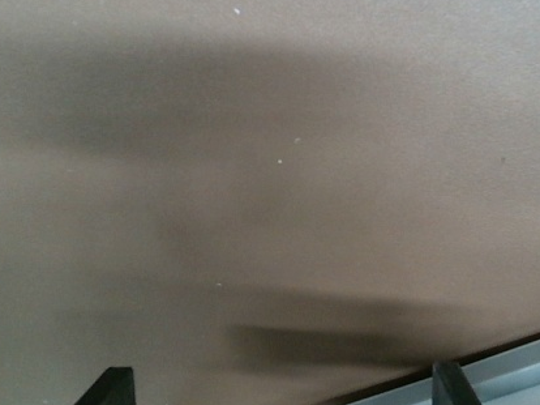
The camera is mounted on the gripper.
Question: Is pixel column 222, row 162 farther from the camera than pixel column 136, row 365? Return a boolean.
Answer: False

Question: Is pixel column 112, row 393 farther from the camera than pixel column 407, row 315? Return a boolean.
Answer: False

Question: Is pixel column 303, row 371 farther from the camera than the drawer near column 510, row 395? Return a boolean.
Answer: True

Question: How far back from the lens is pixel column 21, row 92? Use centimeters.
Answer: 15.7 centimeters, roughly.

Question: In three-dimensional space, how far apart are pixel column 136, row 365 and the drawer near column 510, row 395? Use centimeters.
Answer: Estimated: 13.2 centimeters.

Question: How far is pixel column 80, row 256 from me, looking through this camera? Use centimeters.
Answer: 17.8 centimeters.

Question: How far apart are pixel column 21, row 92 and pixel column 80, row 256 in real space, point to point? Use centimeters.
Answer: They're about 5.6 centimeters apart.

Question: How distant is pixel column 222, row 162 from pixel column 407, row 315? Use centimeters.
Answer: Roughly 8.2 centimeters in a straight line.

